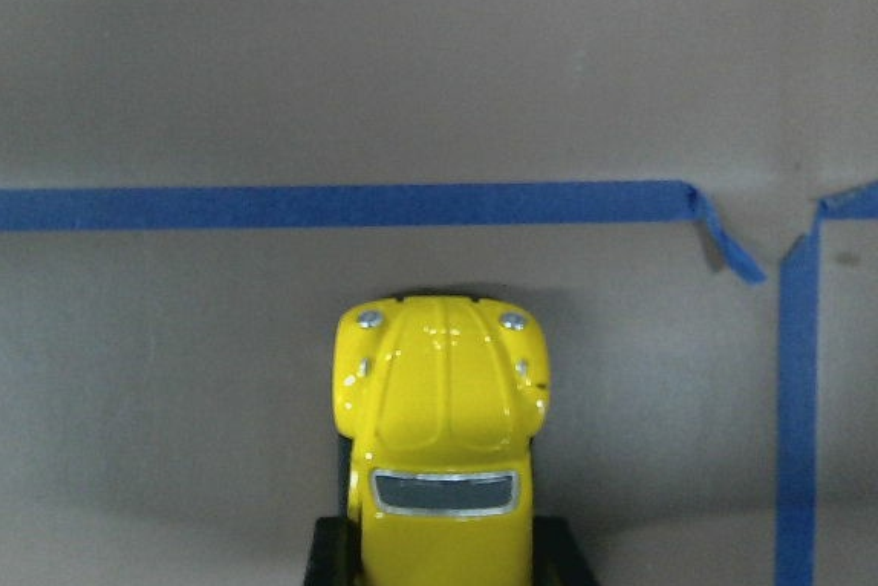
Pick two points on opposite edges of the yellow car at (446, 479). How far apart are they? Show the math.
Actual size ≈ 3.8 cm
Opposite edges: (347, 479), (533, 479)
Size in the image = 533 - 347 = 186 px
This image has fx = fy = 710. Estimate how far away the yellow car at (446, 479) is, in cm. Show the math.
Depth = focal length × actual size / size in the image = 710 × 3.8 / 186 = 14.5 cm
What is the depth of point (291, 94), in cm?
17.3
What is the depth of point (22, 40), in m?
0.171
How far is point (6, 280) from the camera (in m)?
0.174
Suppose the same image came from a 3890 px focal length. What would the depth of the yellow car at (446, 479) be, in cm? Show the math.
Depth = focal length × actual size / size in the image = 3890 × 3.8 / 186 = 79.5 cm
